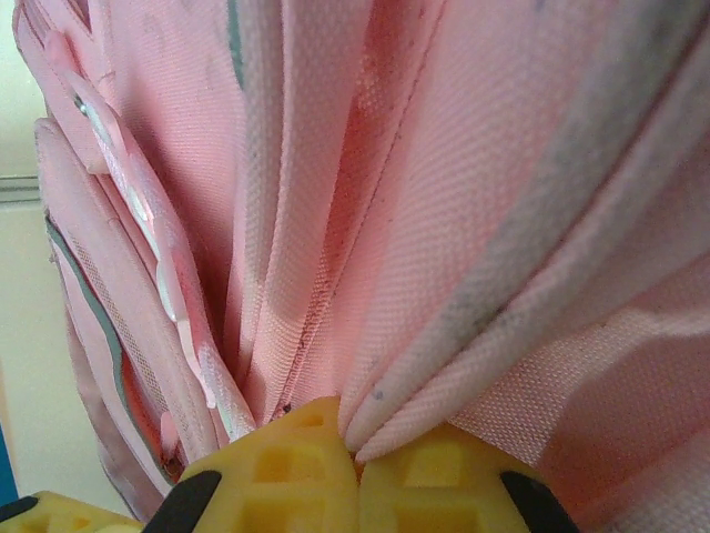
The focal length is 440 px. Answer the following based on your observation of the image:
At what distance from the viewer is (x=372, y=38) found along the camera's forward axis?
0.069 meters

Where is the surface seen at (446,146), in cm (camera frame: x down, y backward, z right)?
(-1.7, -6.1, 1.3)

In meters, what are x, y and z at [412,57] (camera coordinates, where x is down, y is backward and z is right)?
(-0.032, -0.067, 0.009)

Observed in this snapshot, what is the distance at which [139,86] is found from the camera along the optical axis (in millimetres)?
136

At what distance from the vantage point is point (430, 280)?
2.51 inches

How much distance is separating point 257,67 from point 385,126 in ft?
0.075

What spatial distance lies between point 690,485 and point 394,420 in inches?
1.83

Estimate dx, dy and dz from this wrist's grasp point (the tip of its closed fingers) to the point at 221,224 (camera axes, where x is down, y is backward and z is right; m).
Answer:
(-0.045, -0.026, -0.038)

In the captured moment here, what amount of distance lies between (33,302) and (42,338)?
54mm

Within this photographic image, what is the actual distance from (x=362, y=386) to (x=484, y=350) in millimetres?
23

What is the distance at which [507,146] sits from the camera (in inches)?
2.10

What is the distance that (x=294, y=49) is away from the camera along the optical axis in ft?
0.207

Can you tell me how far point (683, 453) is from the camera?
2.70 inches

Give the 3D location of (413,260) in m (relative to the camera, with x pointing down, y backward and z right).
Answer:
(-0.001, -0.067, 0.009)

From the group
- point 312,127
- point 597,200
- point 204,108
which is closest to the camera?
point 597,200

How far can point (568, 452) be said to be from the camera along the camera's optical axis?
0.079m

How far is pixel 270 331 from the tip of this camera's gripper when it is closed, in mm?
28

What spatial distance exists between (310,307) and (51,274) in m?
0.718

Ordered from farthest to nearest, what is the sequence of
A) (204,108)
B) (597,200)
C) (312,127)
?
(204,108) → (312,127) → (597,200)

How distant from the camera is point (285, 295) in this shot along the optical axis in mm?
91

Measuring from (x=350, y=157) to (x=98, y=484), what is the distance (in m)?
0.744

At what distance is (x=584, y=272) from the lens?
2.13 inches

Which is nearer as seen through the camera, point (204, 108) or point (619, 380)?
point (619, 380)

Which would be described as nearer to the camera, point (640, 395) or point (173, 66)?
point (640, 395)

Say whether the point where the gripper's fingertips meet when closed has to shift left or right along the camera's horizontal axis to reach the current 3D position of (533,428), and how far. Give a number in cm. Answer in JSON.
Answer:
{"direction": "right", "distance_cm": 3.2}

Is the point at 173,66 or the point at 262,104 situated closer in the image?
the point at 262,104

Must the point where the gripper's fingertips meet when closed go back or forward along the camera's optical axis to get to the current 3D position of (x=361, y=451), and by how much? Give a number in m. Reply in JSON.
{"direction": "back", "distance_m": 0.025}
